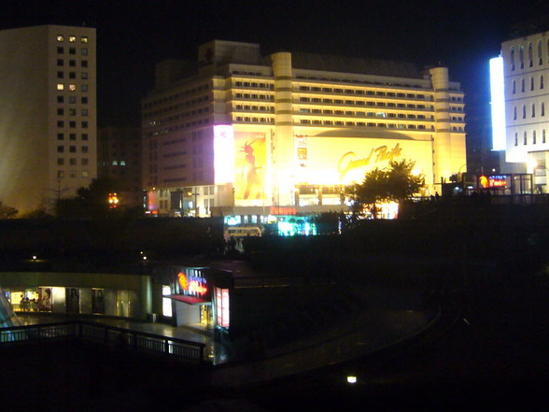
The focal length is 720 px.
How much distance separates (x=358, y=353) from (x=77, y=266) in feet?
74.7

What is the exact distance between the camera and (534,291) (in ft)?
88.4

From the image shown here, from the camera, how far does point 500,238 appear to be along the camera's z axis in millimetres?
36883

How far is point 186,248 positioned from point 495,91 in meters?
43.9

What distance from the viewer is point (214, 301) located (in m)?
29.8

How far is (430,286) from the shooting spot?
27.6 metres

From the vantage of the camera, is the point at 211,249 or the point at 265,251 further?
the point at 211,249

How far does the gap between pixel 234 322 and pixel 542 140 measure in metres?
53.2

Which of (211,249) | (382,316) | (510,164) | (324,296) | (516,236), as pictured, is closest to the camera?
(382,316)

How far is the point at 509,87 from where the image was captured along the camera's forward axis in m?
77.0

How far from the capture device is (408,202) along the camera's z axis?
49.4m

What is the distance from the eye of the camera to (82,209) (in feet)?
241

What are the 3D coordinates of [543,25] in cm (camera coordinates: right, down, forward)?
(2643, -1778, 7320)

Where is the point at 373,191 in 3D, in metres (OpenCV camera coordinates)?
(9.22, -1.33, 68.60)

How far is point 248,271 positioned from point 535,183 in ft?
141

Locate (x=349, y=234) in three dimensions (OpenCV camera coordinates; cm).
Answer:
(446, 172, 4394)

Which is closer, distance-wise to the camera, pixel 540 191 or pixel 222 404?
pixel 222 404

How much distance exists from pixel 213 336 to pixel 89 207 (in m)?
45.8

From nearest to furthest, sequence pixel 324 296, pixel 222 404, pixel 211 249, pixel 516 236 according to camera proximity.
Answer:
pixel 222 404
pixel 324 296
pixel 516 236
pixel 211 249

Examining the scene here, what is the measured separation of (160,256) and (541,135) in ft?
137

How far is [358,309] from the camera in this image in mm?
26967

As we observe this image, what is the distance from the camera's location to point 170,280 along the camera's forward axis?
112ft

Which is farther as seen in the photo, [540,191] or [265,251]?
[540,191]
